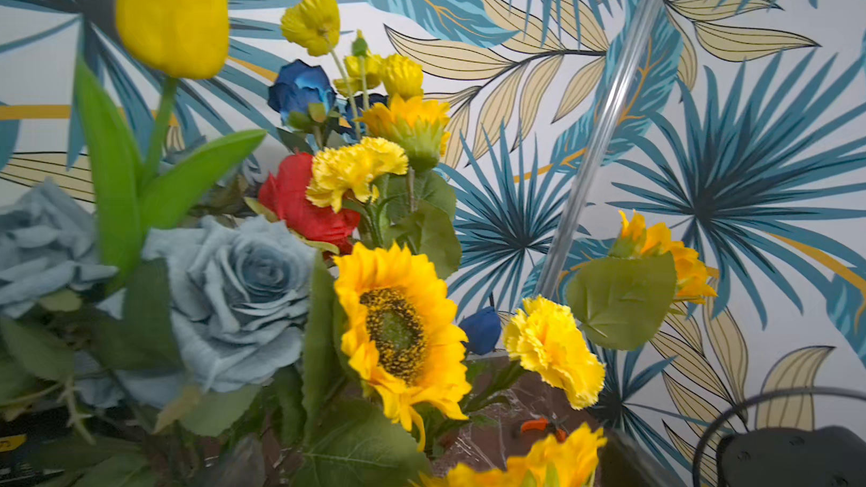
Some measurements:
Q1. Left of the end effector or right of it, where's the red rose near (302,201)?
A1. Left.

Q2. From this vantage point, how far off is the red rose near (302,201)?
A2. 25.1 cm.

